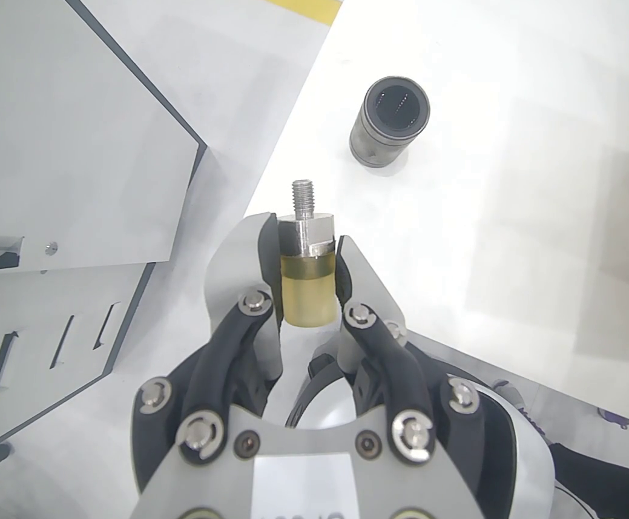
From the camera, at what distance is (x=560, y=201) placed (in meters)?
0.29

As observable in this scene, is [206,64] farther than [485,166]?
Yes

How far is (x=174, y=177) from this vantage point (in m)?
0.73

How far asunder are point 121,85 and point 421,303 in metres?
0.57

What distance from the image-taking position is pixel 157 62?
856mm

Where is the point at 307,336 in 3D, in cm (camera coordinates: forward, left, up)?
(86.7, 2.0, -22.6)

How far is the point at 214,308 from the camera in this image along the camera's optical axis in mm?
91

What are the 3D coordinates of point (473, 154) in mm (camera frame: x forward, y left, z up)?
(284, -162, 107)

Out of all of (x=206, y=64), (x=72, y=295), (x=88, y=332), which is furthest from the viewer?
(x=206, y=64)

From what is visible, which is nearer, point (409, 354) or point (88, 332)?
point (409, 354)

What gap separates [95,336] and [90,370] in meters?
0.12

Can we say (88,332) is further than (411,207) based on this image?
Yes

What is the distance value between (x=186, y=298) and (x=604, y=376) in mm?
909

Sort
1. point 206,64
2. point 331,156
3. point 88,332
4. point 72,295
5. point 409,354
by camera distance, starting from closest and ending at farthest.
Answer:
1. point 409,354
2. point 331,156
3. point 72,295
4. point 88,332
5. point 206,64

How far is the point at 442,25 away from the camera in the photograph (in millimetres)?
280

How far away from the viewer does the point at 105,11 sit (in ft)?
2.77

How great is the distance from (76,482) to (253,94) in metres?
1.35

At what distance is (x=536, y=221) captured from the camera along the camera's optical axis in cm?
28.7

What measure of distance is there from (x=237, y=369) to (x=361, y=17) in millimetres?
348

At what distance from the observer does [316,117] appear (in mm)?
276

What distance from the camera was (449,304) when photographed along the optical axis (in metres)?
0.28

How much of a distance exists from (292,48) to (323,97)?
78.9 centimetres

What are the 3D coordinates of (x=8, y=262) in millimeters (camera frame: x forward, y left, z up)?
(350, 394, -6)
